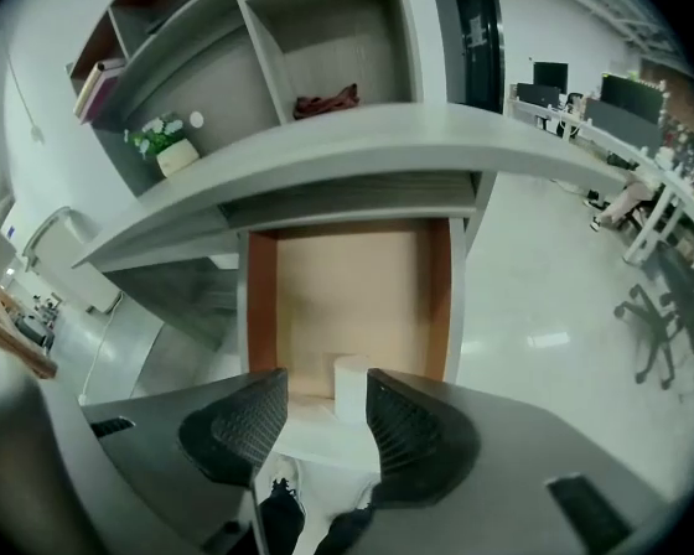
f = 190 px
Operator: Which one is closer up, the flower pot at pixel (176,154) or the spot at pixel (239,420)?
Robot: That would be the spot at pixel (239,420).
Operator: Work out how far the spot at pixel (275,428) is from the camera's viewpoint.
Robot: Around 80 mm.
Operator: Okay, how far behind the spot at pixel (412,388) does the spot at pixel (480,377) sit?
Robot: Estimated 507 mm.
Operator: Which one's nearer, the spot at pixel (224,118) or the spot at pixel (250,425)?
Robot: The spot at pixel (250,425) sits closer.
